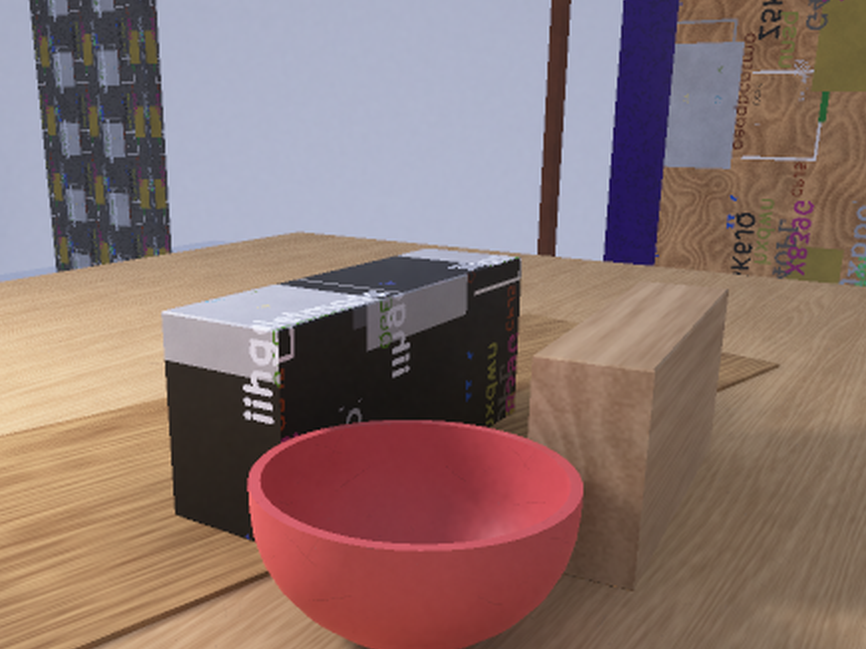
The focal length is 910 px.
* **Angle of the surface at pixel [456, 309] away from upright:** 0 deg
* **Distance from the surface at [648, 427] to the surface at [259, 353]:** 14.1 cm
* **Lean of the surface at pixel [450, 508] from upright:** 32 deg
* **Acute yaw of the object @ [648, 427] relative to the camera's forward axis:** 25 deg
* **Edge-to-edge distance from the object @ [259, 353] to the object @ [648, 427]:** 6.3 cm
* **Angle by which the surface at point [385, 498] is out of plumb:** 27 deg
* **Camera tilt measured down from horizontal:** 13 deg
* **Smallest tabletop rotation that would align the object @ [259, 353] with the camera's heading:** 30 deg
